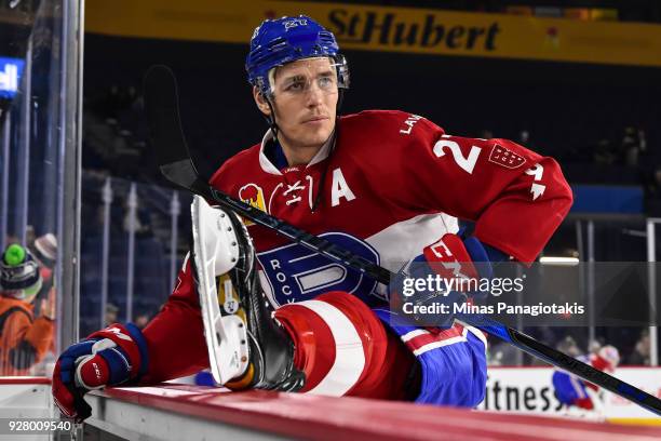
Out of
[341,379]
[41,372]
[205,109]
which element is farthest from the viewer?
[205,109]

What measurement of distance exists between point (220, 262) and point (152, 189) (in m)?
9.10

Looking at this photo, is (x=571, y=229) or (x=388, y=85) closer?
(x=571, y=229)

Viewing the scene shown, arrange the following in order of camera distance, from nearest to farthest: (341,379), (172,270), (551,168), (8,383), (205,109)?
1. (341,379)
2. (551,168)
3. (8,383)
4. (172,270)
5. (205,109)

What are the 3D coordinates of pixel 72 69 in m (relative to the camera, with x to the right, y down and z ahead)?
(-0.61, -0.36, 4.93)

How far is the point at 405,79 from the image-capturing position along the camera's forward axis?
68.0ft

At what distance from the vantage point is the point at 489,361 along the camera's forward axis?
11641mm

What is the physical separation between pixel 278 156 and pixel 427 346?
103cm

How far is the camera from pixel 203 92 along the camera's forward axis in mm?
19797

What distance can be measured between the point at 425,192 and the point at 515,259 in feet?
1.16

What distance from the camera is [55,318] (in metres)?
4.97

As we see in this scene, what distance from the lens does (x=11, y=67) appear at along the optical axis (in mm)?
5598

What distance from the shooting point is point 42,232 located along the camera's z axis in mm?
5594

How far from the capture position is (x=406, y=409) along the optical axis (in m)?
1.58

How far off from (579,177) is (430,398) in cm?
1453

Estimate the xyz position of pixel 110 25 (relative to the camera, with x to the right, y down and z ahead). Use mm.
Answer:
(-1975, -1752, 18656)

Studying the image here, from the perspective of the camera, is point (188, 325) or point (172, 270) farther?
point (172, 270)

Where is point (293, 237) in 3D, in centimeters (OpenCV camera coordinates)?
(-6, 3, 353)

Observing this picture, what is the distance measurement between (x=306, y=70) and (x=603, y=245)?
8835mm

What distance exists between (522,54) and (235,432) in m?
19.2

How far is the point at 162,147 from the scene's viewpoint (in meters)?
4.21

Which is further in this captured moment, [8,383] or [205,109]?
[205,109]

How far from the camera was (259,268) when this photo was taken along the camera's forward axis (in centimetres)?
377
